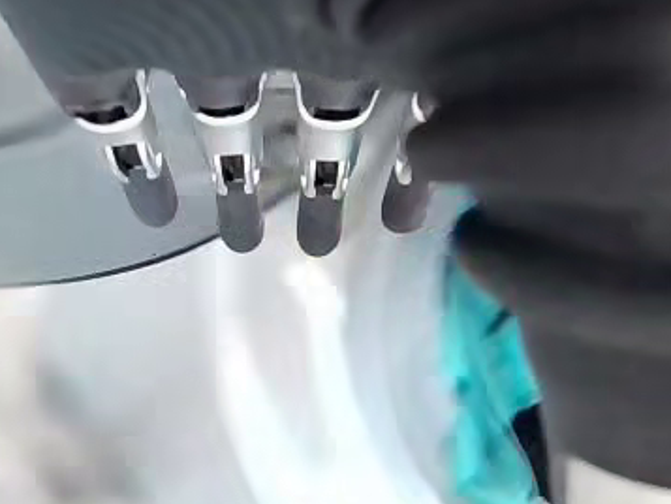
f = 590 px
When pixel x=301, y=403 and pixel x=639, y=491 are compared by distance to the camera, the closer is pixel x=639, y=491.
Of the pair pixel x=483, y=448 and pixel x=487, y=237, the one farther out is pixel x=483, y=448.
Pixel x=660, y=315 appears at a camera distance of 2.5 inches.
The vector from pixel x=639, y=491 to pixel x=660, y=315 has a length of 1.1 inches.
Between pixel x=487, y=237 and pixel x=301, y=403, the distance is 9.9 inches.
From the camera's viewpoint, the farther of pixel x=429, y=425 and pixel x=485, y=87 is pixel x=429, y=425.
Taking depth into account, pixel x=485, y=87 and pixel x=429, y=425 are 10.0 inches apart.
